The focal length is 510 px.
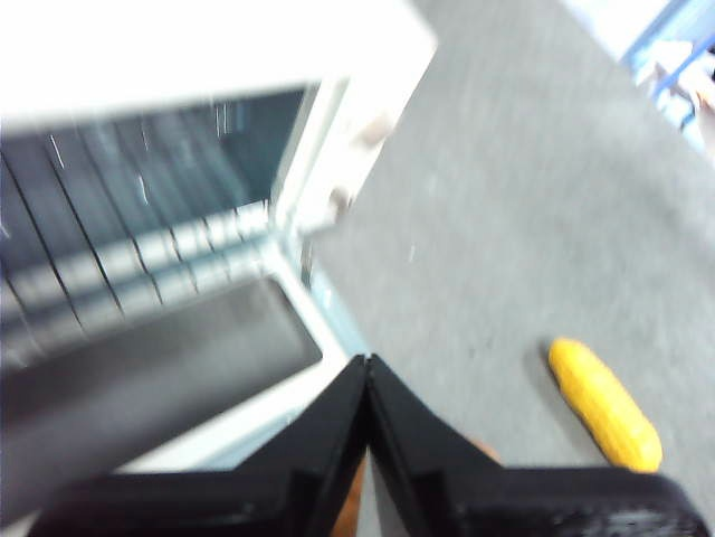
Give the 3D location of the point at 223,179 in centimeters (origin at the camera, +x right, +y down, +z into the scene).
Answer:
(-12.1, -7.6, 43.2)

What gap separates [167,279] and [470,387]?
0.908ft

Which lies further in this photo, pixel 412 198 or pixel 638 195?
pixel 638 195

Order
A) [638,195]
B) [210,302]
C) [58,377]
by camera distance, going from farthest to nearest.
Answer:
1. [638,195]
2. [210,302]
3. [58,377]

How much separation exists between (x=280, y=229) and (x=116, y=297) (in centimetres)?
13.6

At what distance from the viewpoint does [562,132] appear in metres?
0.721

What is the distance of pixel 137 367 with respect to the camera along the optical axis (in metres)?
0.371

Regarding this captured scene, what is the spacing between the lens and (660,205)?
2.363ft

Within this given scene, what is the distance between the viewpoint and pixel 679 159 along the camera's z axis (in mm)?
802

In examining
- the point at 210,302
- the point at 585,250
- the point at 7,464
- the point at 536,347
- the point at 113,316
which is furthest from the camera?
the point at 585,250

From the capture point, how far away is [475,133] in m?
0.650

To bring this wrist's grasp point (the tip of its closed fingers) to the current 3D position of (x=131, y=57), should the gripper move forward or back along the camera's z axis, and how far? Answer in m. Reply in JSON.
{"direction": "forward", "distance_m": 0.113}

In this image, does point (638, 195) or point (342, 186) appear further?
point (638, 195)

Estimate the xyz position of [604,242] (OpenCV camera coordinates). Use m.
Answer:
(0.297, -0.034, 0.634)

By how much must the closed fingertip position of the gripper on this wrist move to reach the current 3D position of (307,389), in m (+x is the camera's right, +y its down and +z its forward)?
(-0.043, 0.056, 0.238)

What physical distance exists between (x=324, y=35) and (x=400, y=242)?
25.8 centimetres

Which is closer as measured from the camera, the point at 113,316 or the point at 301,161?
the point at 301,161

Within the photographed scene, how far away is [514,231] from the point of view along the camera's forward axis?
58.6 centimetres

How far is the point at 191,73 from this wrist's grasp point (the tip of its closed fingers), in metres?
0.193

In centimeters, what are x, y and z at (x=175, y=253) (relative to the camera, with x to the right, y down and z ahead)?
(-14.0, -1.2, 37.4)

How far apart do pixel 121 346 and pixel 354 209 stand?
250 millimetres

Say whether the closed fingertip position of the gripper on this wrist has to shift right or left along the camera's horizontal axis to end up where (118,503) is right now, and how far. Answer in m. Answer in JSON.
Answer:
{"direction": "left", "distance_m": 0.027}

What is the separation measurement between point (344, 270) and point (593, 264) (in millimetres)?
318

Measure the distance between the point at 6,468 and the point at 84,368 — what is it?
0.074 meters

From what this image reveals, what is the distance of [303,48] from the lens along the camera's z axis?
279 millimetres

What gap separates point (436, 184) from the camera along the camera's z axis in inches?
22.78

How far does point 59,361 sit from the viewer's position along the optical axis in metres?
0.355
